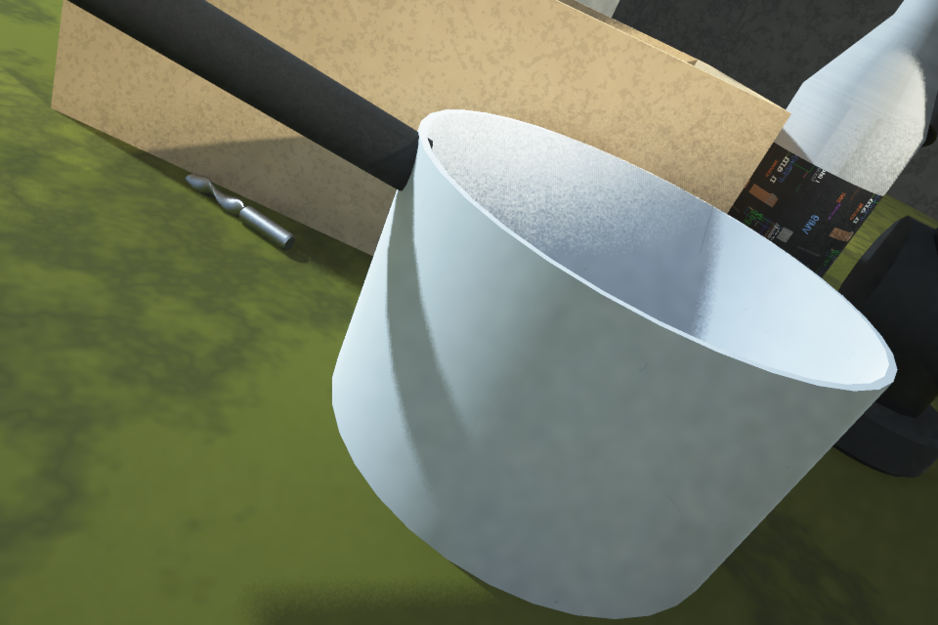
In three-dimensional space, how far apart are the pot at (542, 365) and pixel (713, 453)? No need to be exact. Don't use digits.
Six centimetres.
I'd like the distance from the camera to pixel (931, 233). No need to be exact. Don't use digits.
Forty-two centimetres.
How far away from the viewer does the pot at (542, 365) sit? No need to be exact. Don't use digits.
Twenty centimetres.
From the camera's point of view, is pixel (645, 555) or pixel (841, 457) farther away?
Pixel (841, 457).
